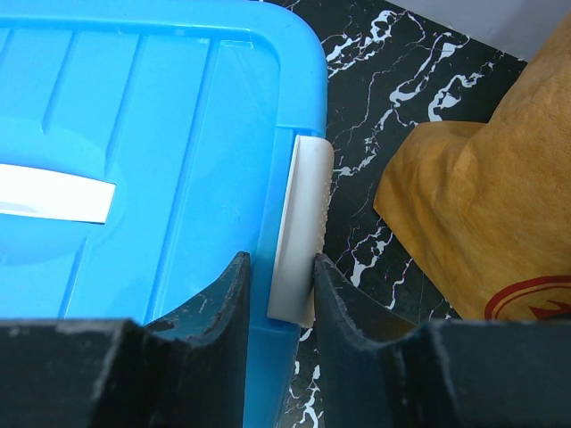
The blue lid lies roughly 4.0 inches from the fingertips.
